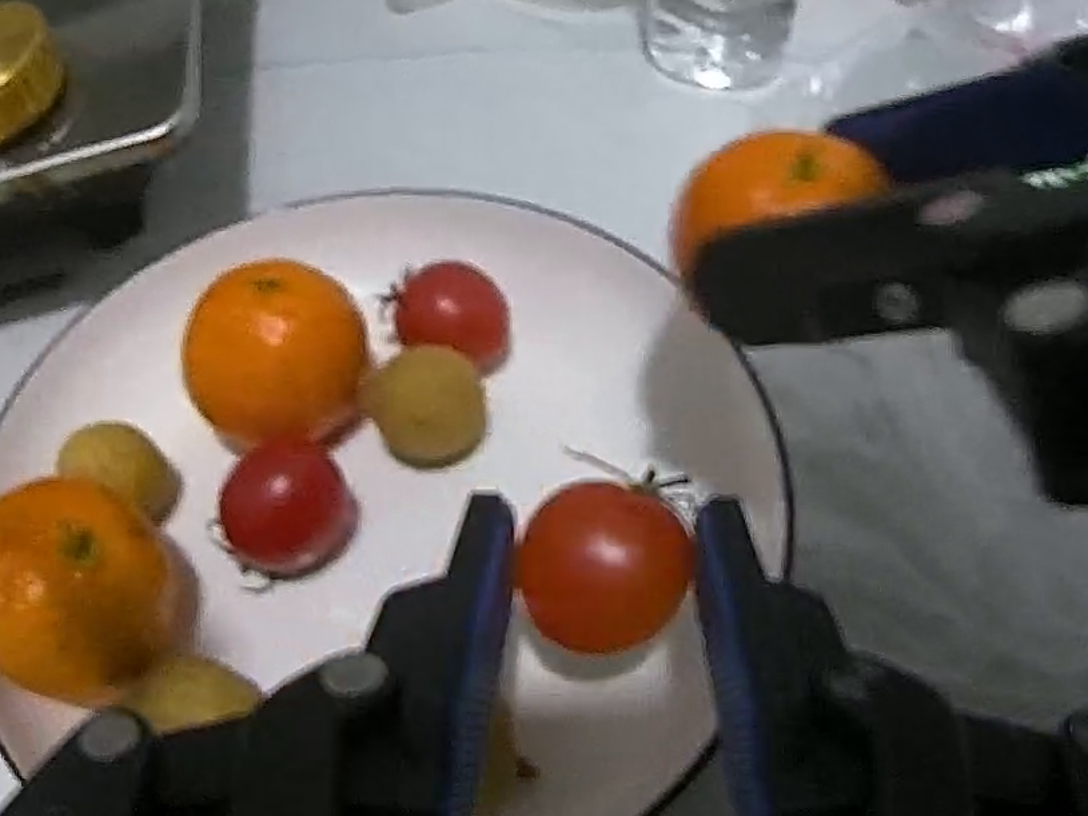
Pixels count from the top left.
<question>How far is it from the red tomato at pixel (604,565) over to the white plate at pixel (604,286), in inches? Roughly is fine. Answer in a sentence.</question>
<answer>The distance from the red tomato at pixel (604,565) to the white plate at pixel (604,286) is 4in.</answer>
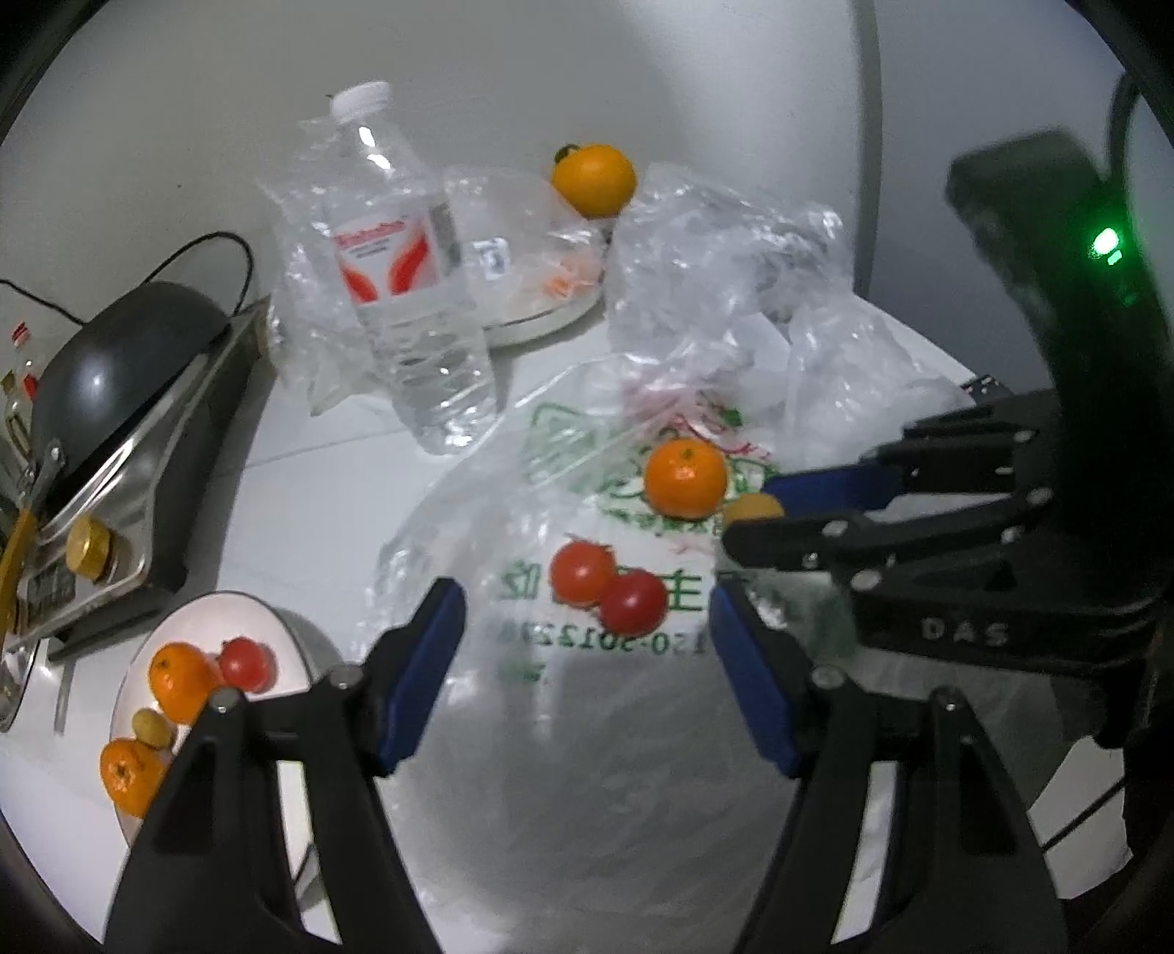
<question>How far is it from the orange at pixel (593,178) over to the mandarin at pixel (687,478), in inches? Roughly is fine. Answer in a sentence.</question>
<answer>The distance from the orange at pixel (593,178) to the mandarin at pixel (687,478) is 15in.</answer>
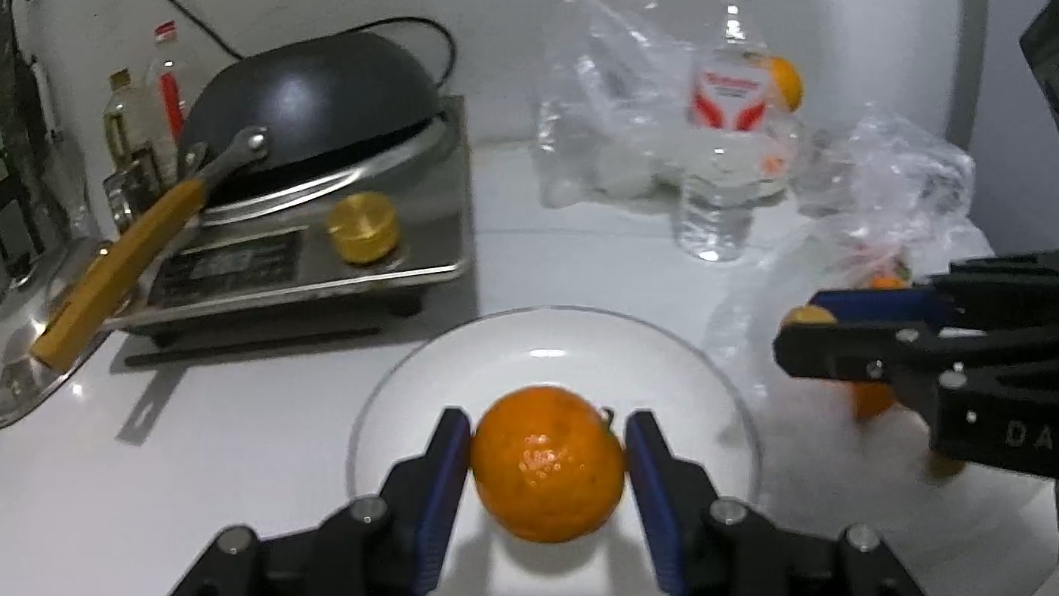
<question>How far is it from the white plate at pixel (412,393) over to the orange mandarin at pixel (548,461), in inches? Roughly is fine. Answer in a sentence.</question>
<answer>The distance from the white plate at pixel (412,393) to the orange mandarin at pixel (548,461) is 5in.</answer>
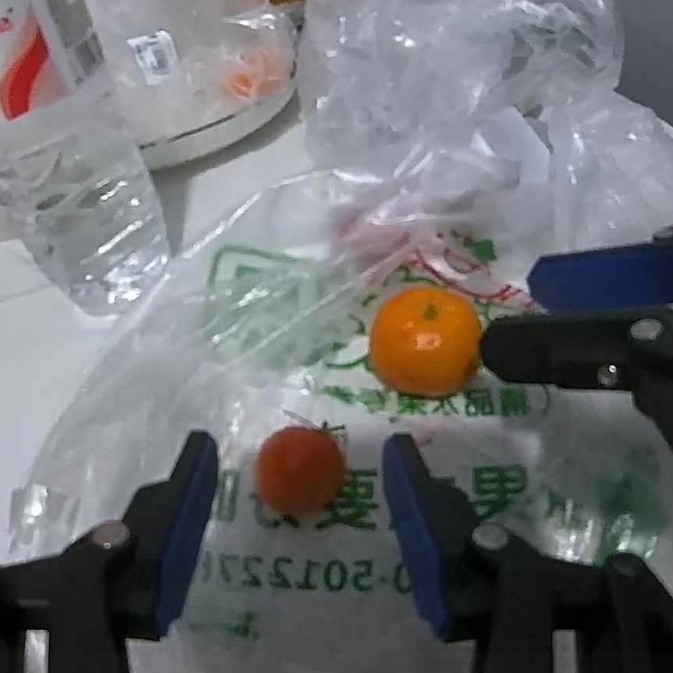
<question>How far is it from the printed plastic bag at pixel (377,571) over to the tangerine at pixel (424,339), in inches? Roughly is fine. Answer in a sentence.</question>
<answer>The distance from the printed plastic bag at pixel (377,571) to the tangerine at pixel (424,339) is 3in.</answer>
